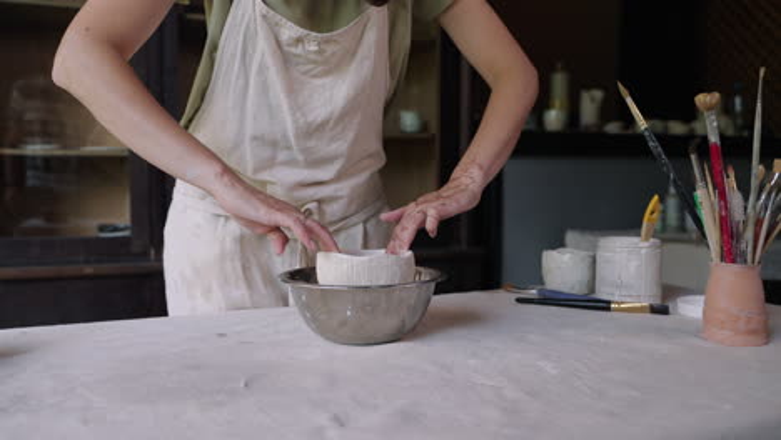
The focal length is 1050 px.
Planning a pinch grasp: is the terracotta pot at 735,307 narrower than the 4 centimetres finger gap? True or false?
false

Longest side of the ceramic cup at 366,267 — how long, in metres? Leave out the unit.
0.119

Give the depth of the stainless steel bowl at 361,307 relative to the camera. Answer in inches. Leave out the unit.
50.0

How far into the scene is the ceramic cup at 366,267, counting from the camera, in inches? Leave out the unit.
50.7

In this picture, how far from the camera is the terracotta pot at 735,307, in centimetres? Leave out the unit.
133.6

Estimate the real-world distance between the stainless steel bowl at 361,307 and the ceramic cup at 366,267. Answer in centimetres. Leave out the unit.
5.1

